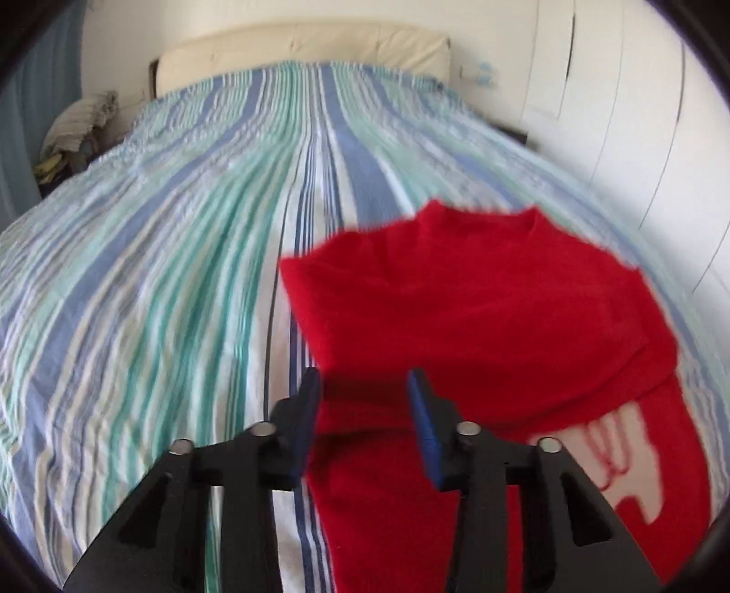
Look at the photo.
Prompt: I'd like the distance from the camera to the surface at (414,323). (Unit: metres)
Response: Around 0.170 m.

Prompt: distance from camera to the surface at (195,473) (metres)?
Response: Around 0.058 m.

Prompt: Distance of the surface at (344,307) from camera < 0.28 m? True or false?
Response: True.

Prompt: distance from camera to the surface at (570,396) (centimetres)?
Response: Around 13.4 cm.

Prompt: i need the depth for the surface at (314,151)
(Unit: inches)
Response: Around 16.9 in.

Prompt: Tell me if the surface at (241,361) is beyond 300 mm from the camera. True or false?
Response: False.

